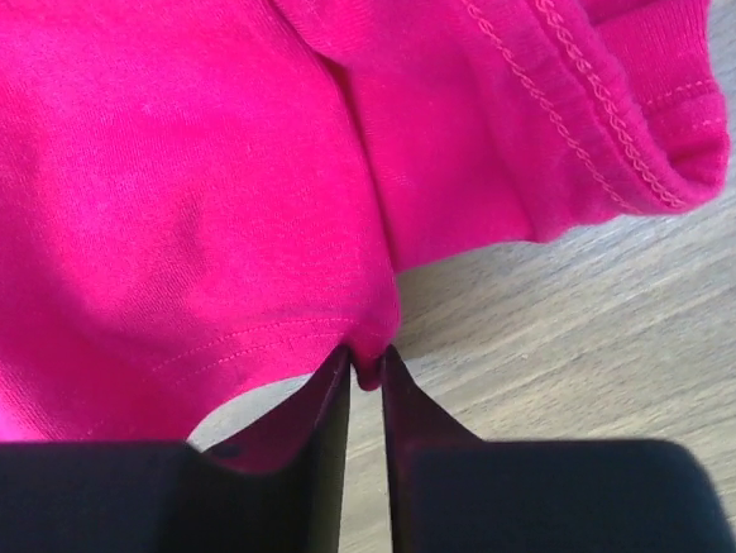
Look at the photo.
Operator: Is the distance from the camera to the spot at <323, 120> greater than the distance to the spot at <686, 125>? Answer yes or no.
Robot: Yes
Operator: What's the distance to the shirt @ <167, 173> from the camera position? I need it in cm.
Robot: ~12.0cm
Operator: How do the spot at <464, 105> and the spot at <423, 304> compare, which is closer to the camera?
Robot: The spot at <464, 105>
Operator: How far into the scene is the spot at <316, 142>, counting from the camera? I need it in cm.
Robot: ~11.6cm
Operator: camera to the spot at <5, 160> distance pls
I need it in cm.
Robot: ~12.0cm
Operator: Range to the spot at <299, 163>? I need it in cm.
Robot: ~11.8cm
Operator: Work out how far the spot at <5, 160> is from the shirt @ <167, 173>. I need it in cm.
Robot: ~3.8cm
